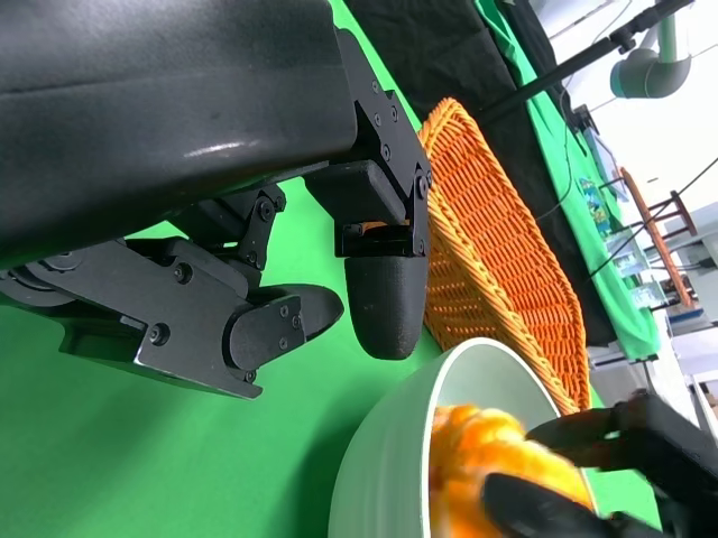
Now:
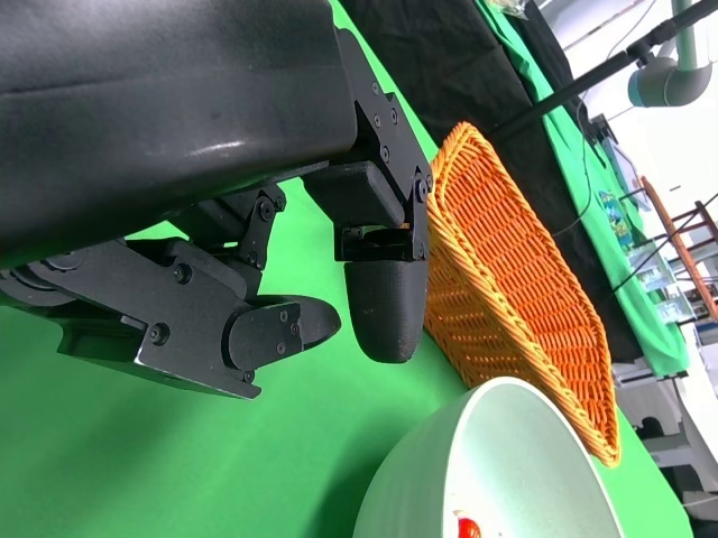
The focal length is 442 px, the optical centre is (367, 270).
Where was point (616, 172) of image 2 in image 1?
[596, 161]
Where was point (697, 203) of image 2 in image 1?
[672, 192]
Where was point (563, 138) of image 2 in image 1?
[546, 123]
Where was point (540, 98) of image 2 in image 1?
[524, 82]
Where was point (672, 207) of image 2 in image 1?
[649, 198]
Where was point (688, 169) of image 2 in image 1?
[665, 161]
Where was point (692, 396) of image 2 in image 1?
[661, 379]
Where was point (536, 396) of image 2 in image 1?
[514, 359]
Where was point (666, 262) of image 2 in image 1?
[642, 249]
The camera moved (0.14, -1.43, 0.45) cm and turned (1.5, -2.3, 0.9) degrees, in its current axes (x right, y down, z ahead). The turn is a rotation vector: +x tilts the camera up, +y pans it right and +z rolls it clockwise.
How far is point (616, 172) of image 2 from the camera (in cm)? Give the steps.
Match in image 1: (596, 161)
Lens distortion: small
Without the rotation = (596, 161) rotated by (-1.5, 2.3, -0.9) degrees = (616, 167)
Disparity in y = 167 − 172 = -5 px, too small to triangulate
Depth by eye ≈ 122.4 cm
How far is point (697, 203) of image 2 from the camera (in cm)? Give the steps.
Match in image 1: (672, 192)
Lens distortion: small
Without the rotation = (672, 192) rotated by (-1.5, 2.3, -0.9) degrees = (696, 197)
Disparity in y = 197 − 203 = -6 px, too small to triangulate
Depth by eye ≈ 98.7 cm
